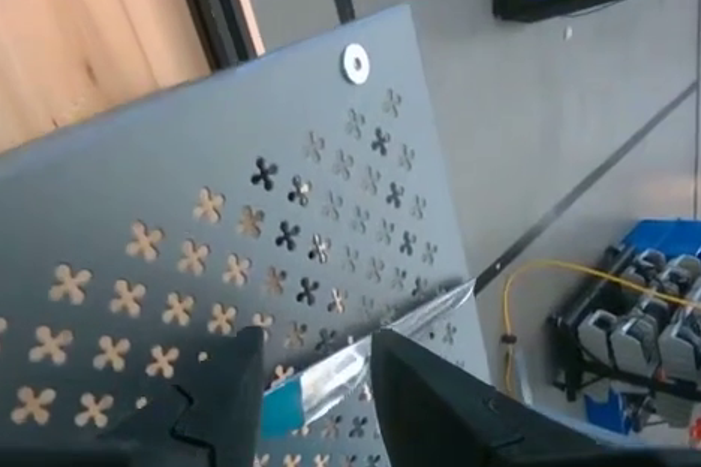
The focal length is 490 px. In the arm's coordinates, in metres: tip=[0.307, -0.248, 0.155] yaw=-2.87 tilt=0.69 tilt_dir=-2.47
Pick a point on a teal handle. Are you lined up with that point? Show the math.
Teal handle: at (282, 412)
Where the gripper would land if it went straight down: (293, 332)
Offset right in the picture ≈ -0.004 m
Offset up in the picture ≈ -0.019 m
Picture right, in the arm's axes = (cos(yaw), sin(yaw)) = (cos(-2.87), sin(-2.87)) = (-0.963, -0.268)
Picture up, in the arm's axes = (-sin(yaw), cos(yaw)) = (0.268, -0.963)
Move = offset right × picture right + offset up × picture up = -0.004 × (-0.963, -0.268) + (-0.019) × (0.268, -0.963) = (-0.001, 0.019) m
Target = tip + move = (0.307, -0.248) + (-0.001, 0.019) = (0.306, -0.229) m
Distance to move = √((-0.001)² + 0.019²) = 0.019 m
Lined up (within 0.02 m)? 0.019 < 0.02, so yes
